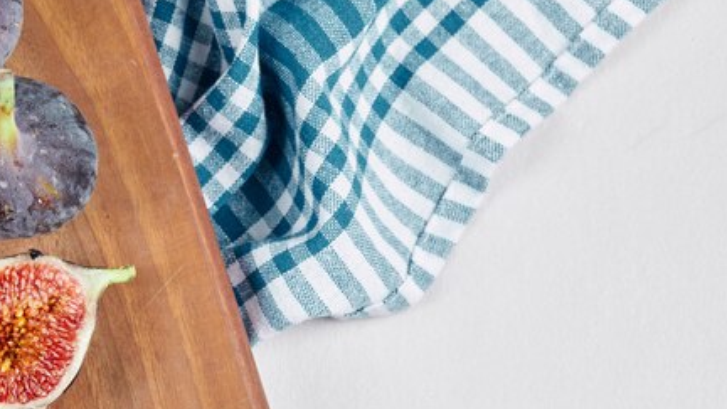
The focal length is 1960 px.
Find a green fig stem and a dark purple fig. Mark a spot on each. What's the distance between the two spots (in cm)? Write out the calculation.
Green fig stem: at (4, 113), depth ≈ 51.6 cm
Dark purple fig: at (7, 157), depth ≈ 52.2 cm
Difference across the image ≈ 1.1 cm
Depth difference = 52.2 - 51.6 = 0.6 cm
Total distance = √(difference across the image² + depth difference²) = √(1.1² + 0.6²) = 1.3 cm
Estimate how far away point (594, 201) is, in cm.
63.2
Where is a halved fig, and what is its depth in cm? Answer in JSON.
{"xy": [19, 327], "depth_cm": 55.8}
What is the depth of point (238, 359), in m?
0.58
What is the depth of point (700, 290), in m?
0.63
